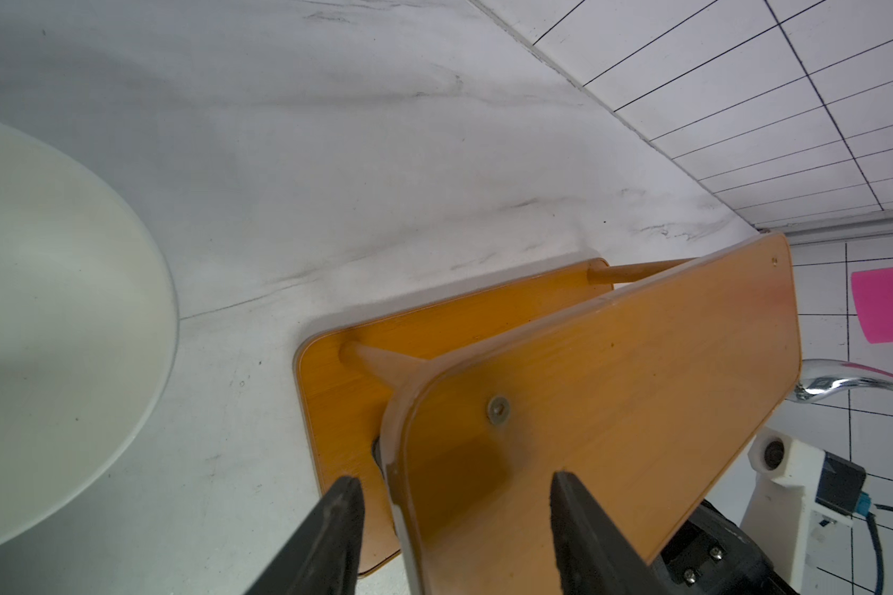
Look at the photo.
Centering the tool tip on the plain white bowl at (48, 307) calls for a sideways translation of 0.166 metres left.
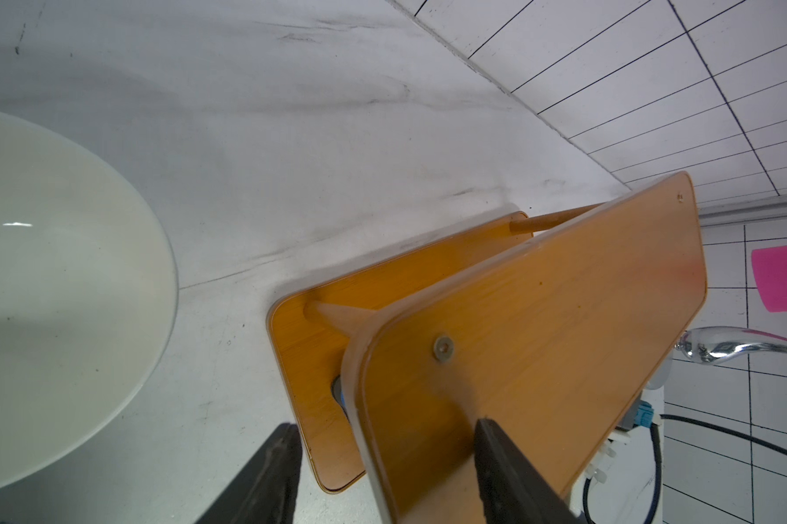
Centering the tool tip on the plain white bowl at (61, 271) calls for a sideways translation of 0.160 metres left.
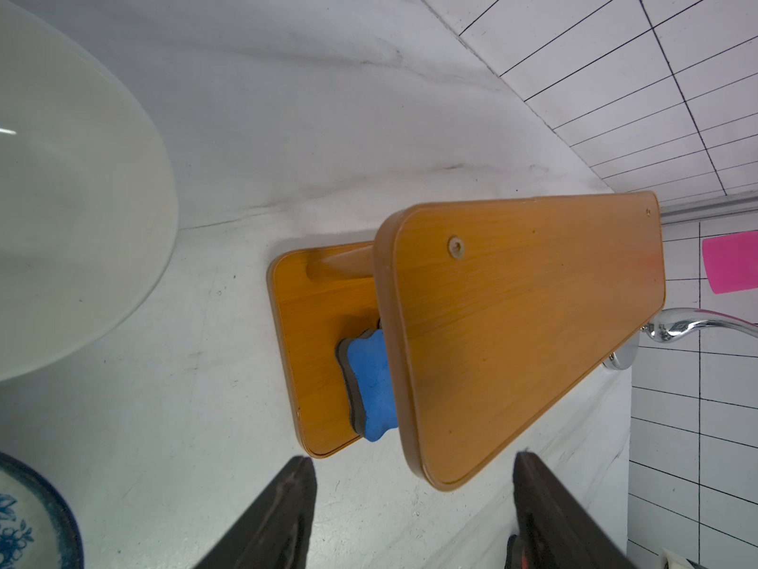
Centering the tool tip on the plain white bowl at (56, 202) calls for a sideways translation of 0.165 metres left.
